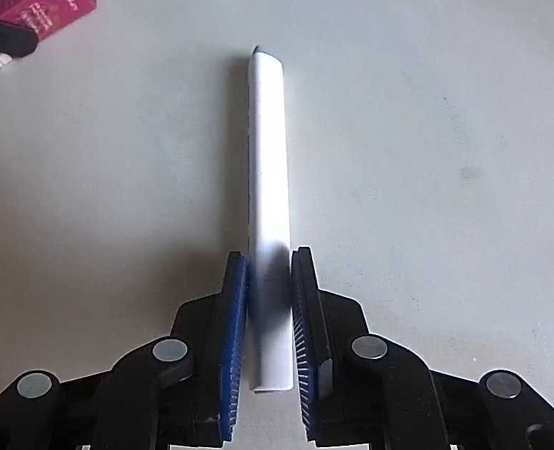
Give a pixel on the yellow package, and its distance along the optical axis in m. Not found.
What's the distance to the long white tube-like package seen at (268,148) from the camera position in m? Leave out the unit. 0.147
